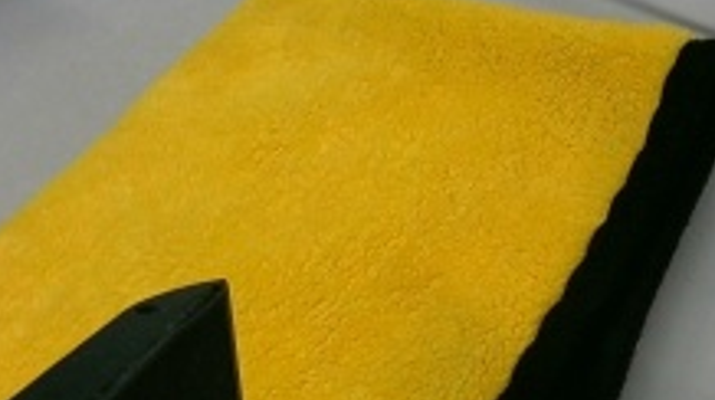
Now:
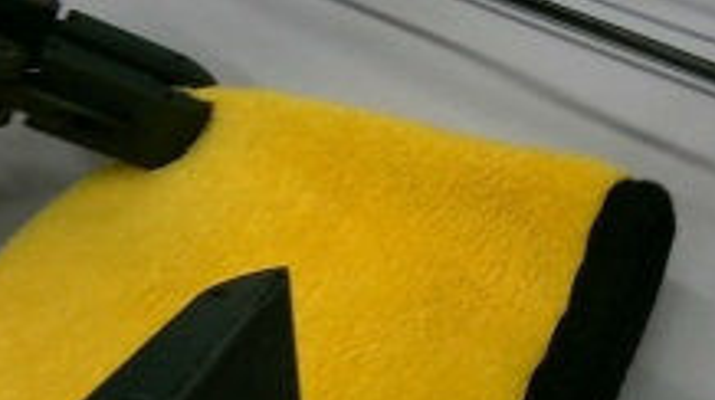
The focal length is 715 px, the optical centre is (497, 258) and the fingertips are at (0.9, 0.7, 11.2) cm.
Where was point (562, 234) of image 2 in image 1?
[639, 87]
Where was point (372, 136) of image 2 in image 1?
[461, 14]
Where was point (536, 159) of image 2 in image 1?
[614, 26]
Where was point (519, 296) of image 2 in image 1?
[600, 143]
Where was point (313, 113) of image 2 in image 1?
out of view
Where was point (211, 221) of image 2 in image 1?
[308, 99]
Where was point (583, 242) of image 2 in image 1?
[659, 91]
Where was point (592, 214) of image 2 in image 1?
[666, 67]
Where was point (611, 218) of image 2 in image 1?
[684, 69]
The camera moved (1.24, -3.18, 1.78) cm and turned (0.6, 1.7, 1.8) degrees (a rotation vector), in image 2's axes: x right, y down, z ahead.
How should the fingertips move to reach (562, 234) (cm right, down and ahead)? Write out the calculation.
Match in image 1: (639, 87)
Lens distortion: small
With the camera's turn undone = (639, 87) rotated by (-0.6, -1.7, -1.8) degrees = (611, 92)
Disparity in y = 92 - 234 = -142 px
Pixels from centre = 92 - 258 = -166 px
Depth = (focal length × move down - pixels from centre × move ahead) / disparity = (715 × (-3.18) - (-166) × 1.78) / (-142) = (-2273.7 - (-295.48)) / (-142) = -1978.22 / (-142) = 13.9 cm
Right of the camera = (x - centre x) × depth / focal length = (562 - 497) × 13.9 / 715 = 1.3 cm
Down from the camera = (y - centre y) × depth / focal length = (234 - 258) × 13.9 / 715 = -0.5 cm
From the fingertips = (right, down, depth) - fingertips = (1.3, -0.5, 13.9) - (0.9, 0.7, 11.2) = (0.4, -1.2, 2.7) cm
Between the fingers? no
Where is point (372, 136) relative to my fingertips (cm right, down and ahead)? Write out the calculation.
Match in image 1: (461, 14)
Lens distortion: small
With the camera's turn undone = (461, 14) rotated by (-0.6, -1.7, -1.8) degrees = (432, 23)
Disparity in y = 23 - 136 = -113 px
Pixels from centre = 23 - 258 = -235 px
Depth = (focal length × move down - pixels from centre × move ahead) / disparity = (715 × (-3.18) - (-235) × 1.78) / (-113) = (-2273.7 - (-418.3)) / (-113) = -1855.4 / (-113) = 16.4 cm
Right of the camera = (x - centre x) × depth / focal length = (372 - 497) × 16.4 / 715 = -2.9 cm
Down from the camera = (y - centre y) × depth / focal length = (136 - 258) × 16.4 / 715 = -2.8 cm
From the fingertips = (right, down, depth) - fingertips = (-2.9, -2.8, 16.4) - (0.9, 0.7, 11.2) = (-3.8, -3.5, 5.2) cm
Between the fingers? no
